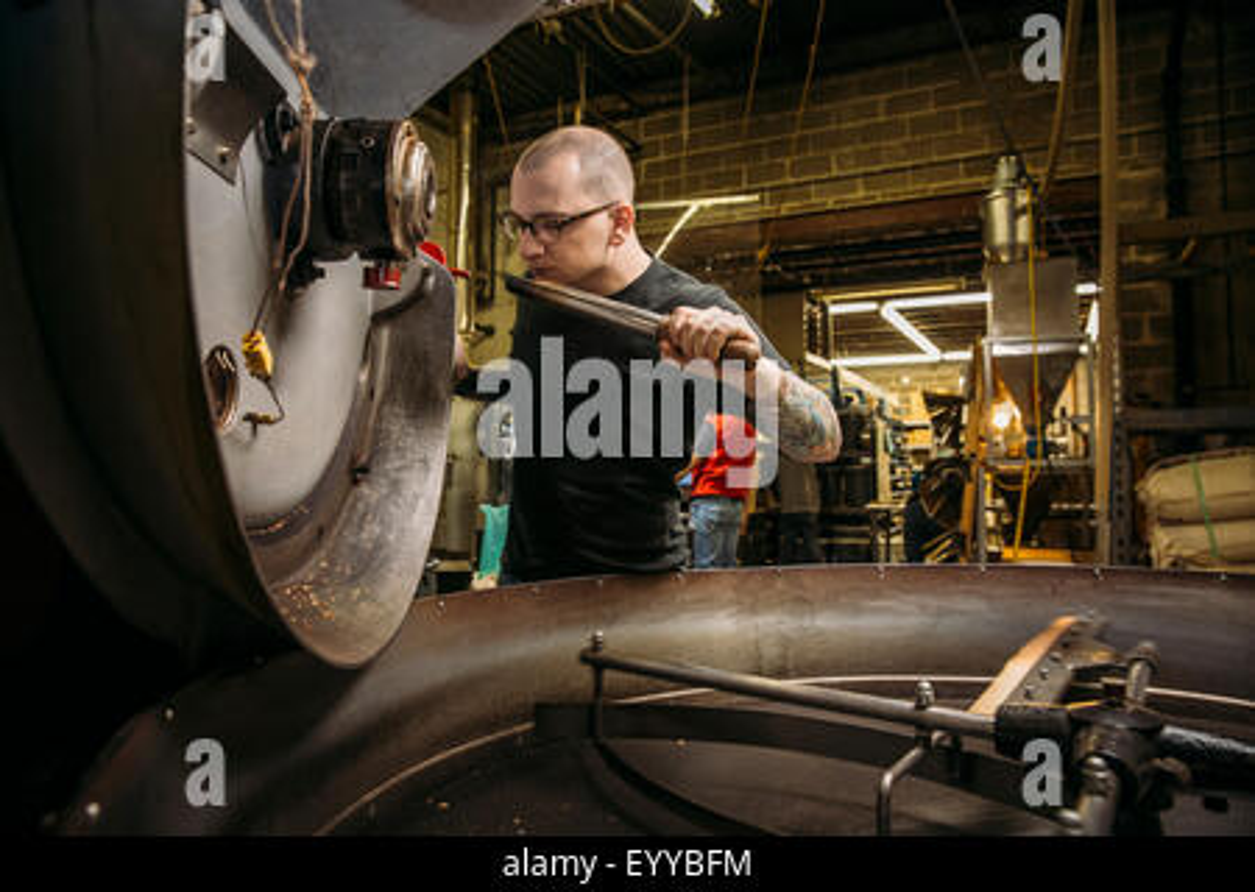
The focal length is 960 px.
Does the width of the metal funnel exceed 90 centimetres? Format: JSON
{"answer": false}
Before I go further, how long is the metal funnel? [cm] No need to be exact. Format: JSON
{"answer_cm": 76}
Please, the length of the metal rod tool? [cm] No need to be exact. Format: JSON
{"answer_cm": 48}
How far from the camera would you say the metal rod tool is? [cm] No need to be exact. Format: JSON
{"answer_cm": 177}
